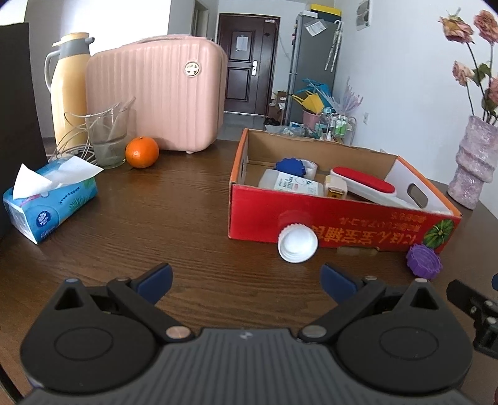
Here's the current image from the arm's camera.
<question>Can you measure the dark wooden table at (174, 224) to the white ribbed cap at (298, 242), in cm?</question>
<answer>around 15.0 cm</answer>
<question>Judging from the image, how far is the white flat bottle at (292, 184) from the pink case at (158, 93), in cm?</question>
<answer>around 31.0 cm</answer>
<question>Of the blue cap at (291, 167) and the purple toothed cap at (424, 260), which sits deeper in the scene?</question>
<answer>the blue cap</answer>
